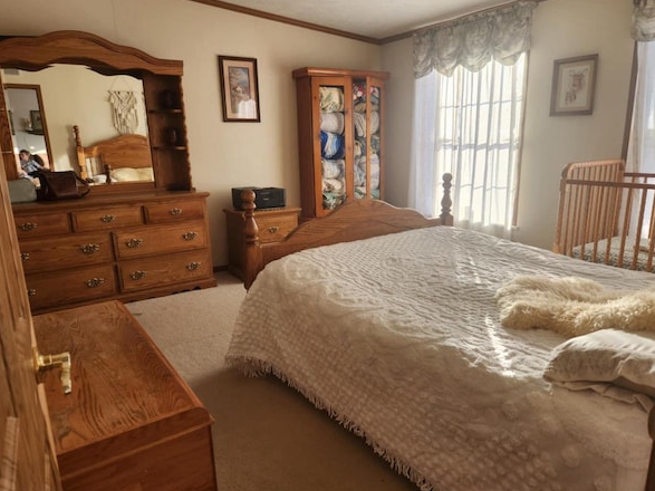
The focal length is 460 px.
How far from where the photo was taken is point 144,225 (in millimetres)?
3536

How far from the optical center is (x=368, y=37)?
4910 mm

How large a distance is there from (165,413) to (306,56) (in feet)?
13.7

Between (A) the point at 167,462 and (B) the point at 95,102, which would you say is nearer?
(A) the point at 167,462

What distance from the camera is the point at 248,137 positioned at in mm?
4376

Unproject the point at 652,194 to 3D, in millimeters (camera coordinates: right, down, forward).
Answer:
(2292, -358, 3182)

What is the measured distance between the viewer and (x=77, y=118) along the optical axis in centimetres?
356

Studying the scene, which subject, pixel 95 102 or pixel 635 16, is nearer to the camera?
pixel 635 16

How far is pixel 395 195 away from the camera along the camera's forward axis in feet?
17.1

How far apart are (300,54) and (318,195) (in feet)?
4.62

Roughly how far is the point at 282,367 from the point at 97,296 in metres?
2.02

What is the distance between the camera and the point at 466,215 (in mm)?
4355

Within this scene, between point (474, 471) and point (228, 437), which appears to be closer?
point (474, 471)

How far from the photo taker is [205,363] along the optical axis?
8.55ft

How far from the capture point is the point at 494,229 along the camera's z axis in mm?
4143

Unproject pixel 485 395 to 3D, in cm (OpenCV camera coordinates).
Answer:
(45, 42, 127)

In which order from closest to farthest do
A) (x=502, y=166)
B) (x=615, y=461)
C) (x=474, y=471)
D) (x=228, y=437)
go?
1. (x=615, y=461)
2. (x=474, y=471)
3. (x=228, y=437)
4. (x=502, y=166)

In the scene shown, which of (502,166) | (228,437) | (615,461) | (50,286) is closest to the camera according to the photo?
(615,461)

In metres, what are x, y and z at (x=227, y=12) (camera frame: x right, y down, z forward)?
(-0.89, -2.06, 4.07)

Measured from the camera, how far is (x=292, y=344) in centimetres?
206

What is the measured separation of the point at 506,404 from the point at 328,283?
0.96 meters

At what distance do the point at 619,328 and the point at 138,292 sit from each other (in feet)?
10.7

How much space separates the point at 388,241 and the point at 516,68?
223 cm
